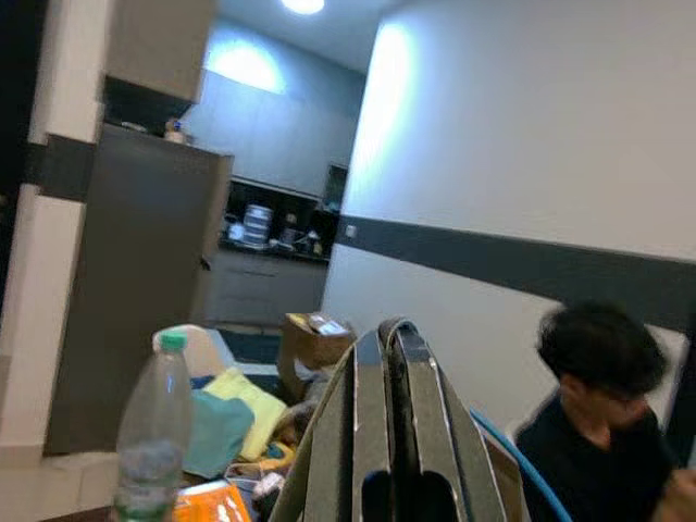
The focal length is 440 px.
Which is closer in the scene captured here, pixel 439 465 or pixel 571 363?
pixel 439 465

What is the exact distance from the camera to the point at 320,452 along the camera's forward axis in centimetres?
7.0

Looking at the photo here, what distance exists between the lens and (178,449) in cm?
50.3

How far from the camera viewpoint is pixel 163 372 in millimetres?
478

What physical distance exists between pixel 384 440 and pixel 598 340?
2.594 ft

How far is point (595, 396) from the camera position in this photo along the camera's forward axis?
76.2cm

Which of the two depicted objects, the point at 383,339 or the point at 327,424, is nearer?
the point at 327,424

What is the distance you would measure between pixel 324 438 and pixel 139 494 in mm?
523

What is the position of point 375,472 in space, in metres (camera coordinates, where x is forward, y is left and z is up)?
(0.067, -0.003, -0.032)

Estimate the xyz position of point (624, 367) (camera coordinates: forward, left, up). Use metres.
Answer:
(0.720, -0.444, -0.176)

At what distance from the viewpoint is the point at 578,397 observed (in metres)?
0.784

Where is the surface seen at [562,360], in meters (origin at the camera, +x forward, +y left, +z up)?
(0.782, -0.371, -0.179)

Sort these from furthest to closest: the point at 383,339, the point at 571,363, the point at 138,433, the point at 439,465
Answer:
the point at 571,363
the point at 138,433
the point at 383,339
the point at 439,465

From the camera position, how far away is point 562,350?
77.9 centimetres

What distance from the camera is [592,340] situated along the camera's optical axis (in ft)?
2.444

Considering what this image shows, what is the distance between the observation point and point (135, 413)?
47.9 cm

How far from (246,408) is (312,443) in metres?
1.297

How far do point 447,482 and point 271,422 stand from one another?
131.7cm

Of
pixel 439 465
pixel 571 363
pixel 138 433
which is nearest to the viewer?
pixel 439 465

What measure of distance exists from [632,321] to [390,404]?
819 mm

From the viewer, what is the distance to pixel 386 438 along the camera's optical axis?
0.072 meters
